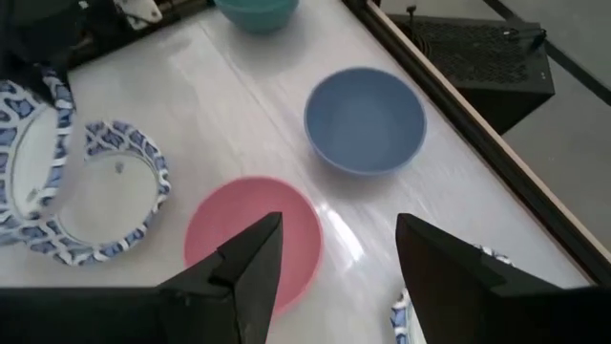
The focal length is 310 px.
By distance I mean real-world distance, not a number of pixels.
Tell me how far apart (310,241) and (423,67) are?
320 mm

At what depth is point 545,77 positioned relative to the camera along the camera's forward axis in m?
0.81

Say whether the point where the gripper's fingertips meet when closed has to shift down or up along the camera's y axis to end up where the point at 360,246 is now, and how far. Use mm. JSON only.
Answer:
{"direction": "down", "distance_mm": 74}

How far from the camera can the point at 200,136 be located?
1.496 feet

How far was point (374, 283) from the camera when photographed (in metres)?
0.38

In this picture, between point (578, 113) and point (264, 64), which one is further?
point (578, 113)

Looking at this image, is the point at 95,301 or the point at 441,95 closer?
the point at 95,301

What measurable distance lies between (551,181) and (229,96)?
136.1 centimetres

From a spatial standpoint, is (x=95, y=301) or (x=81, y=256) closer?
(x=95, y=301)

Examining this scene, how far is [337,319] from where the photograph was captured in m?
0.37

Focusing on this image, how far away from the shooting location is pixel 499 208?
41.8 cm

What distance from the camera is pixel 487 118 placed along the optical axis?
888 millimetres

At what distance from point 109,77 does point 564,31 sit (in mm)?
1995

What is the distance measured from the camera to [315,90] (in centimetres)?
39.2

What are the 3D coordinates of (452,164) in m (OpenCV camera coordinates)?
(0.207, -0.013, 0.441)

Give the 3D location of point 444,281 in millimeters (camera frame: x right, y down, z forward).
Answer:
(32, 25, 73)

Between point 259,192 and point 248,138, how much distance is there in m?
0.12

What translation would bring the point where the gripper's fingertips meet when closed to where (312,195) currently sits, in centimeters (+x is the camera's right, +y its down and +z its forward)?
(-0.3, 1.1, 31.6)

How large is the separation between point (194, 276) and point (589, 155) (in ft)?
5.67

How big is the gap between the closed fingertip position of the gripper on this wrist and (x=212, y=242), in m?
0.29

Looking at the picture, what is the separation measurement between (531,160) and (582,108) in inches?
15.47

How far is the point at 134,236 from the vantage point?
1.171 feet

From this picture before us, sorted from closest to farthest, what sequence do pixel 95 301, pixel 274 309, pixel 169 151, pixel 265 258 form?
pixel 95 301
pixel 265 258
pixel 274 309
pixel 169 151

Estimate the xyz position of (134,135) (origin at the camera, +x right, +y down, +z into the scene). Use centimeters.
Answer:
(-23.0, -5.1, 41.1)

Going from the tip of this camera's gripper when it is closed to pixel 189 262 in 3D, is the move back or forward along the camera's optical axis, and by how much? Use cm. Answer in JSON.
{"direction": "forward", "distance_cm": 21.9}

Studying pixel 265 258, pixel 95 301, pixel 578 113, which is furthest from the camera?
pixel 578 113

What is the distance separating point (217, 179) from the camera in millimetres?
433
